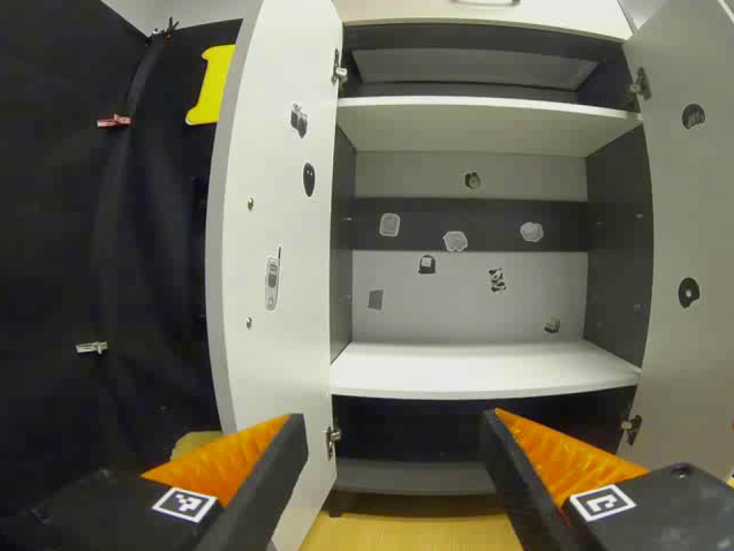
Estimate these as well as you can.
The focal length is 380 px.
I want to know how far the surface at (281, 385) is from the white shoe cabinet @ (481, 125). Answer in inches. 20.8 inches.
What's the camera depth reading for the white shoe cabinet @ (481, 125)? Answer in inches. 21.4 inches.
Camera distance of the surface at (592, 85)? Answer in inches. 21.1 inches.
Tell which is farther away: the surface at (100, 212) or the surface at (607, 95). The surface at (100, 212).
what depth is the surface at (281, 385) at
Answer in inches. 13.0 inches.
I'm checking: the surface at (481, 330) further than 37 inches from the camera? No.
I wonder if the surface at (622, 6) is further away from the camera than the surface at (574, 455). Yes.
